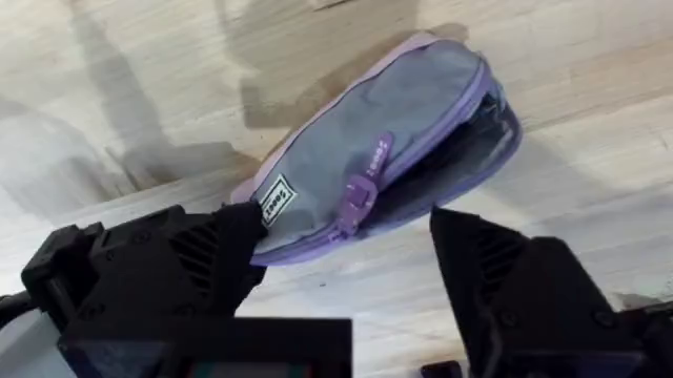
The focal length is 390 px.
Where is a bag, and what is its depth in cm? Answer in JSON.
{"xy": [414, 135], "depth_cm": 21.1}
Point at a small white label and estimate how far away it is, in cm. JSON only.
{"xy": [279, 195], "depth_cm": 27.5}
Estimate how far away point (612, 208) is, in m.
0.35
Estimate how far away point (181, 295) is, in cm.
11.5
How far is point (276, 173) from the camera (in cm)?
28.0
